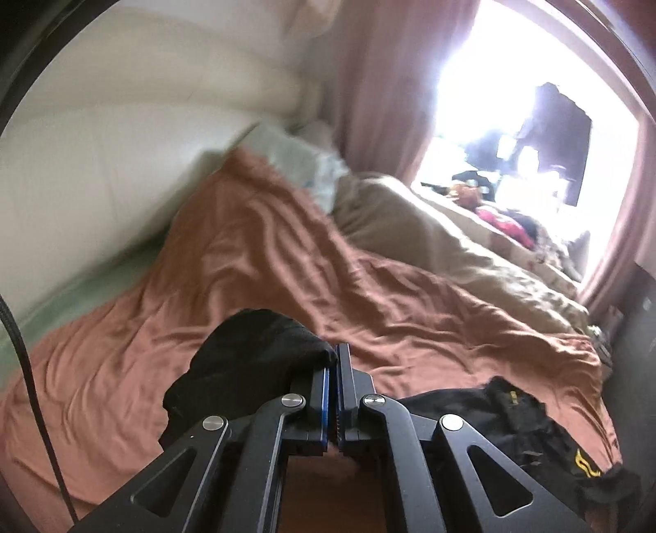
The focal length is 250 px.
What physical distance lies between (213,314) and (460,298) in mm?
633

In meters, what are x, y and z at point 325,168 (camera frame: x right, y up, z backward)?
(-0.008, 0.387, -0.797)

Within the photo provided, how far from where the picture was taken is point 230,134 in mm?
671

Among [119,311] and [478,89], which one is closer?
[119,311]

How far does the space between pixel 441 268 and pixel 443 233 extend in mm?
136

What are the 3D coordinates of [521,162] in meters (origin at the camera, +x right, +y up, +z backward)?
(1.465, 0.904, -1.322)

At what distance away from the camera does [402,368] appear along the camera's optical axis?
48.2 cm

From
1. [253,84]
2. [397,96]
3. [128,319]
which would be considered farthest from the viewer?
[397,96]

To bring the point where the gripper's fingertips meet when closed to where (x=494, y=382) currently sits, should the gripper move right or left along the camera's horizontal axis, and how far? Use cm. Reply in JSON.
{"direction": "right", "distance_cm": 38.2}

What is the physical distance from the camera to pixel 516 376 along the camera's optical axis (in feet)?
1.740

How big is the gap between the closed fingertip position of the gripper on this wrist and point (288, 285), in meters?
0.383

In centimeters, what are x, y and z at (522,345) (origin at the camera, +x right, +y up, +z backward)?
(58.8, -19.1, -57.3)

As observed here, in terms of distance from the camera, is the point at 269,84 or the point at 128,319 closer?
the point at 128,319

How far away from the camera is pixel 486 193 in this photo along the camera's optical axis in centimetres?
153.8

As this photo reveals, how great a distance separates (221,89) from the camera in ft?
1.927

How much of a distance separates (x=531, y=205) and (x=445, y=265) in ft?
4.898

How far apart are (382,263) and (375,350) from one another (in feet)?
0.916

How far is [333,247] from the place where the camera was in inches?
23.92

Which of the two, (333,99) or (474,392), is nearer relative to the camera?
(474,392)

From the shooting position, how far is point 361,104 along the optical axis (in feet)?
3.390

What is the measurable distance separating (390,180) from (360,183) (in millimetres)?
146

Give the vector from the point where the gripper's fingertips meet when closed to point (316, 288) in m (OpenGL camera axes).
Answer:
(-0.024, 0.021, -0.417)

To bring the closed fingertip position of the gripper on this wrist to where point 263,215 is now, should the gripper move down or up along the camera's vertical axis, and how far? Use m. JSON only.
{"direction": "up", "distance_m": 0.189}

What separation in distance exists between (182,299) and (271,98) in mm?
895

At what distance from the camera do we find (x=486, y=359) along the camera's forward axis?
562 mm

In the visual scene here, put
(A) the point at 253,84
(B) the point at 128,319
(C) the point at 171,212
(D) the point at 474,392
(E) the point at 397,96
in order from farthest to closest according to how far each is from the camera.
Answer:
1. (E) the point at 397,96
2. (A) the point at 253,84
3. (C) the point at 171,212
4. (D) the point at 474,392
5. (B) the point at 128,319

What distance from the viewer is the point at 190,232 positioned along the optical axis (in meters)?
0.506
